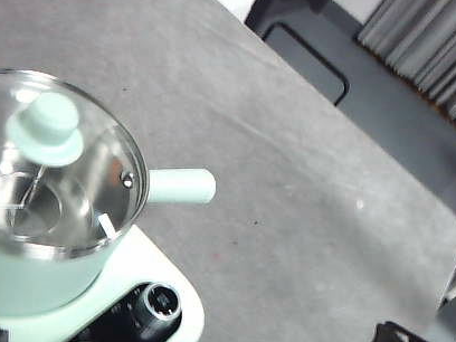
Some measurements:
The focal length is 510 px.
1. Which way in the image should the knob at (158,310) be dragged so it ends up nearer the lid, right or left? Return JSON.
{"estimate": "left"}
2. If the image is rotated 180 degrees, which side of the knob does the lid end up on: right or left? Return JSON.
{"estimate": "right"}
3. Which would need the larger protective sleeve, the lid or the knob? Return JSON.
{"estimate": "the lid"}
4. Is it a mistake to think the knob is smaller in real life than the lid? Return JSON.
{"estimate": "no"}
